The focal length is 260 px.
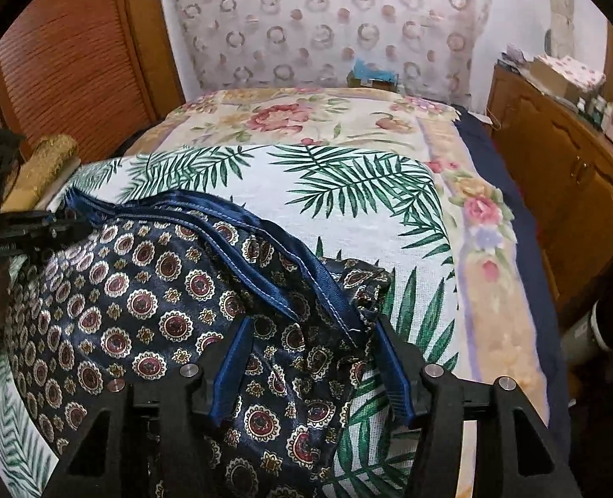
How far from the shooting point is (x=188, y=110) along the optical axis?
115.7 centimetres

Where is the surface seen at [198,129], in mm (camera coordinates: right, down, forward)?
(-467, -515, 999)

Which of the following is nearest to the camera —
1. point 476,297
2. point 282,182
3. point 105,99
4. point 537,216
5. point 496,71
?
point 282,182

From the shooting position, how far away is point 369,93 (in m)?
1.164

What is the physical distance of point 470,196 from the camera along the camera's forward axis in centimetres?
63.2

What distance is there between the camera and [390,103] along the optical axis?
42.17 inches

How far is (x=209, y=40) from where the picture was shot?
1538 millimetres

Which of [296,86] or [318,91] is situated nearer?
[318,91]

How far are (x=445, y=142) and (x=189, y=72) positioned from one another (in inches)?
82.28

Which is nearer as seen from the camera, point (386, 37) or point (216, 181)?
point (216, 181)

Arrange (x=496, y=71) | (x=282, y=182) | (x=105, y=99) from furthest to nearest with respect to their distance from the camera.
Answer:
(x=496, y=71)
(x=105, y=99)
(x=282, y=182)

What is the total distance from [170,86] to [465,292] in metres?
1.785

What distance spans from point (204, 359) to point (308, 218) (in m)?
0.155

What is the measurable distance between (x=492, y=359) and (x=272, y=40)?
7.104 ft

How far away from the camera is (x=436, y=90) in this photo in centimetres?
151.4

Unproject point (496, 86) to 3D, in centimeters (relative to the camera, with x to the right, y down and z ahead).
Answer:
(139.8, -121.9, 131.8)

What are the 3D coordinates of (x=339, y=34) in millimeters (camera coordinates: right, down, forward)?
(223, -1505, 1403)

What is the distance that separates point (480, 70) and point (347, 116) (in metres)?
1.389

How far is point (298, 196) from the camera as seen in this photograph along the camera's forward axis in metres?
0.238

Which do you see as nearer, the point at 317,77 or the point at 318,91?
the point at 318,91

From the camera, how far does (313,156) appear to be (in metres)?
0.278

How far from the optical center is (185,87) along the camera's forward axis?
1.785 metres

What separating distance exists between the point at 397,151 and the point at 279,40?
149.8 centimetres
